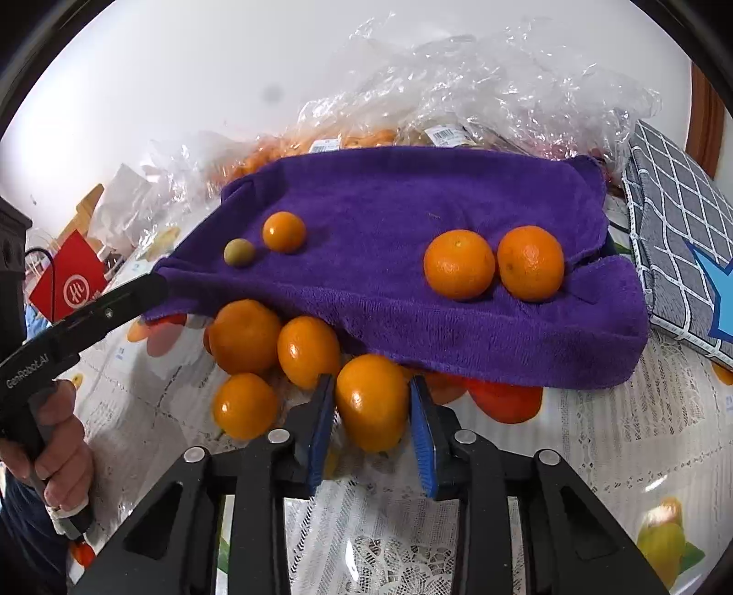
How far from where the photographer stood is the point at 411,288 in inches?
6.54

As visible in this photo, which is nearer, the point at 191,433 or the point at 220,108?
the point at 191,433

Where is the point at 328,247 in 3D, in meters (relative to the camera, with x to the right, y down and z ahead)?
(-0.031, -0.048, 0.207)

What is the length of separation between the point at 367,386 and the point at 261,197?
0.838 feet

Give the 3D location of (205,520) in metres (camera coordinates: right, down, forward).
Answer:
(-0.041, 0.051, 0.046)

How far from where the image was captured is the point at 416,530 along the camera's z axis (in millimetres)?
88

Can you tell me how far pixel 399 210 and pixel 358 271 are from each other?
77 mm

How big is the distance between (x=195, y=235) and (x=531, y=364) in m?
0.270

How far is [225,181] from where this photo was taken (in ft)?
1.091

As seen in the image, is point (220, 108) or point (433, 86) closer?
point (433, 86)

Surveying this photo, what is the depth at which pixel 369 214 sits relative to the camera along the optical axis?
0.229 meters

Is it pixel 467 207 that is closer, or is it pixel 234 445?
pixel 234 445

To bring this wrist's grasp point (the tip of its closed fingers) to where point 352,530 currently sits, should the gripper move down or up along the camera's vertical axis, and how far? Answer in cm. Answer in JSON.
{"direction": "down", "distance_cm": 5.4}

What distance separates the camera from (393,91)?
0.295 metres

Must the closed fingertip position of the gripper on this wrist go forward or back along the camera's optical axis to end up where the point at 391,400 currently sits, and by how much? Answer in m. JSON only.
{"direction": "back", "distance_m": 0.027}

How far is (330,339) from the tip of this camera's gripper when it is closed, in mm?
31

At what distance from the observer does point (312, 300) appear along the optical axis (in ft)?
0.428

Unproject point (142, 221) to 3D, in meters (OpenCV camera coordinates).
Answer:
(-0.325, -0.128, 0.290)

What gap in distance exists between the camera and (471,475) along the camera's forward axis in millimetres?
61

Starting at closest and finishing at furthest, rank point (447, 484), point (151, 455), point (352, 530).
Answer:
point (447, 484) → point (352, 530) → point (151, 455)

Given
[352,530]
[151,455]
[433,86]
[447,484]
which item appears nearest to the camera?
[447,484]

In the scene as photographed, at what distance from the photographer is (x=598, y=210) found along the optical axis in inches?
5.60

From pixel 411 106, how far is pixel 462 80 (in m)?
0.078

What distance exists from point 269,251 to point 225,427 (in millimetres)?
150

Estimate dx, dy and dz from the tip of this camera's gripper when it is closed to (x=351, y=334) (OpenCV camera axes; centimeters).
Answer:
(-1.0, -2.5, 0.6)

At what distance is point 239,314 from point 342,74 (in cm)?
38.4

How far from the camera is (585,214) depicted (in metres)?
0.155
